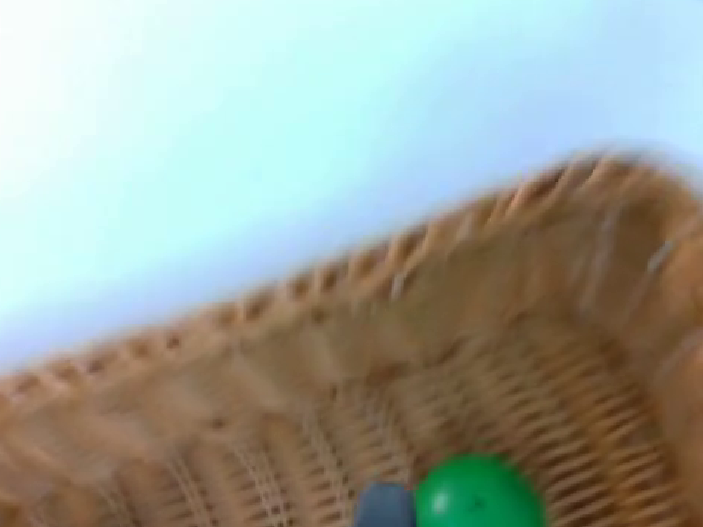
**How distant is the ball located at (478,526) from the point at (295,471)?**
about 6.9 cm

**Depth to the point at (107,89), please.**
about 34.7 cm

**I'd like the distance from the camera to the ball located at (478,526).**
about 27.0 cm

**How far from the camera would you say the point at (542,295) is?**
about 31.3 cm

